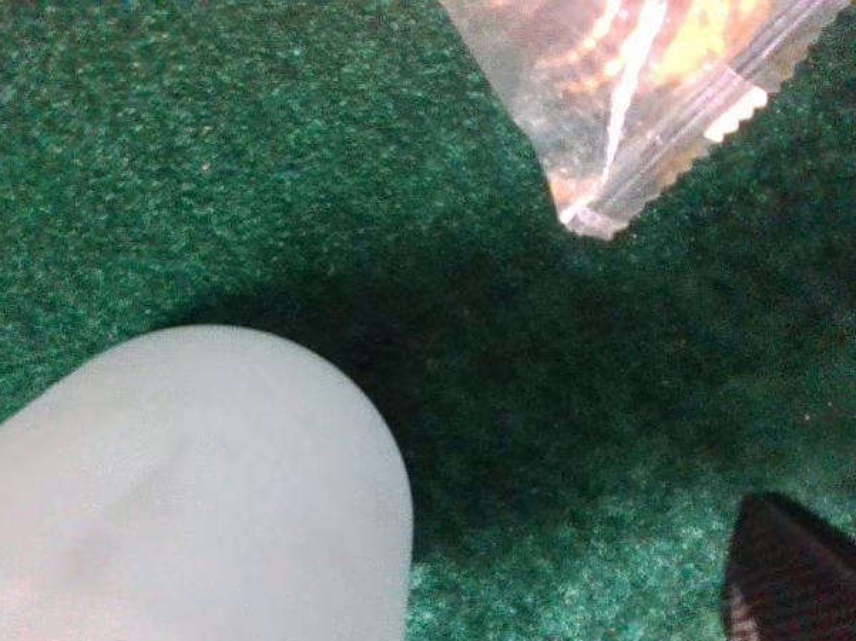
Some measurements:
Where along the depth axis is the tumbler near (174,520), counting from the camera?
9.1cm
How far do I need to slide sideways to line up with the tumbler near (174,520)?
2.8cm to the left
